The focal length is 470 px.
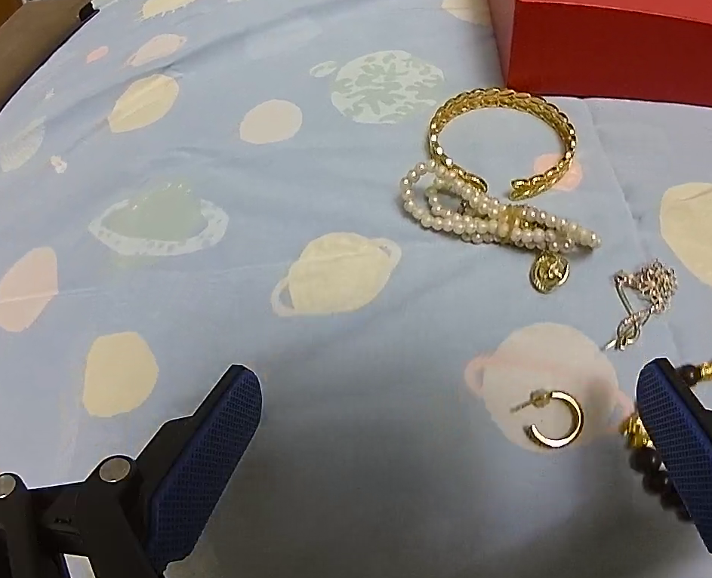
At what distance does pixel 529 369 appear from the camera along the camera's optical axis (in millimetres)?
133

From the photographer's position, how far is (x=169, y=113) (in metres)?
0.22

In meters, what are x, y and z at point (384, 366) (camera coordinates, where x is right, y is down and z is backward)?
(0.008, 0.024, -0.141)

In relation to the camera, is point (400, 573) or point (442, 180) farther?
point (442, 180)

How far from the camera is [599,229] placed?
0.15m

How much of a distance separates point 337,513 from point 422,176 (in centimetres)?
12.1

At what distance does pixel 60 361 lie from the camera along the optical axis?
0.16 metres

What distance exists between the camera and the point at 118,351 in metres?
0.16

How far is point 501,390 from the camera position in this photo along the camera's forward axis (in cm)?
13.2

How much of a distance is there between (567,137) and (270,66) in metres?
0.15

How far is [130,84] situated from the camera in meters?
0.24

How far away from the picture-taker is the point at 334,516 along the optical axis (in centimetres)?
12.3

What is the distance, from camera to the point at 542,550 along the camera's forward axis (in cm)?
10.8

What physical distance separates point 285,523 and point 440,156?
137mm

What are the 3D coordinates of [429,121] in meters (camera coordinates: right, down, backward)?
(0.029, -0.069, -0.184)

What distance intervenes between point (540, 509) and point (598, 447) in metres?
0.03

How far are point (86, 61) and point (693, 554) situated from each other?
0.42m

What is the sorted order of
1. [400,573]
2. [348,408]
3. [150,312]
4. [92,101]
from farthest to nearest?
1. [92,101]
2. [150,312]
3. [348,408]
4. [400,573]

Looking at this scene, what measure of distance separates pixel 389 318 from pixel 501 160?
7.8 cm

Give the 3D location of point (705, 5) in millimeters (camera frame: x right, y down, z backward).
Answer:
(228, -191, -206)

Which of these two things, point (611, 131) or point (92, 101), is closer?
point (611, 131)

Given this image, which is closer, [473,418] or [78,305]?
[473,418]

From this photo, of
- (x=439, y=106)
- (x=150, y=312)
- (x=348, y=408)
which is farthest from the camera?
(x=439, y=106)
